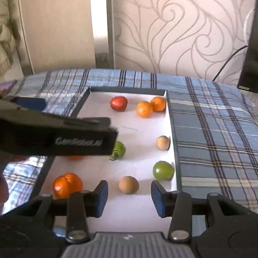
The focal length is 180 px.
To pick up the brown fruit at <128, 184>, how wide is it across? 2.6 cm, roughly.
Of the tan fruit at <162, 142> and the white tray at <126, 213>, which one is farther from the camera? That's the tan fruit.
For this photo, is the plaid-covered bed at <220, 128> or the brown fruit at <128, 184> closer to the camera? It looks like the brown fruit is nearer.
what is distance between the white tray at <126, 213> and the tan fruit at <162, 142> ~12.4 cm
